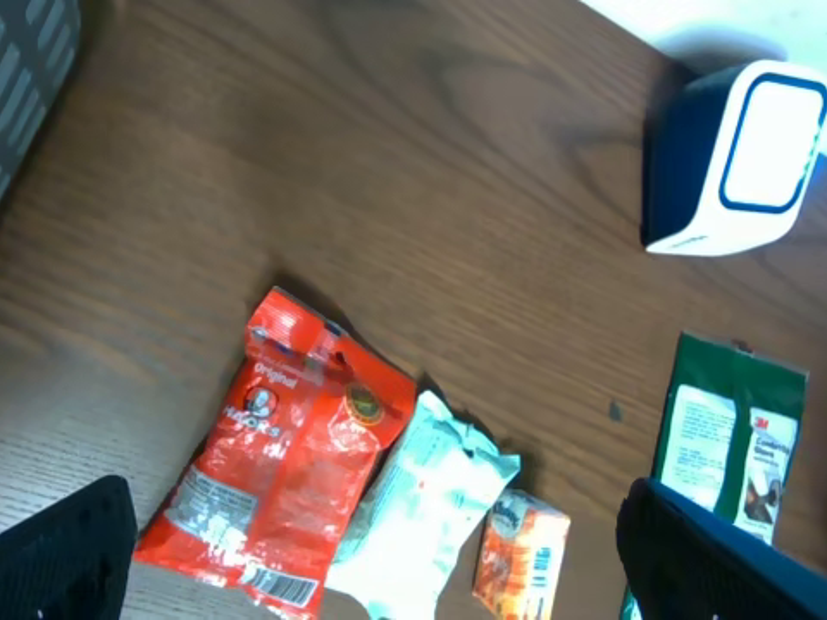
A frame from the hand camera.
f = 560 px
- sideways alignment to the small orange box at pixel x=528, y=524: Right 3.7 inches
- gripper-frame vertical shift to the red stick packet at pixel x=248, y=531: Down 6.4 inches
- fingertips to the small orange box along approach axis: 6.8 inches
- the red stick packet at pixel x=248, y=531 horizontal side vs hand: Left
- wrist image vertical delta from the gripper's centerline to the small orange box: Down 7.5 inches
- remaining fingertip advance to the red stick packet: 5.7 inches
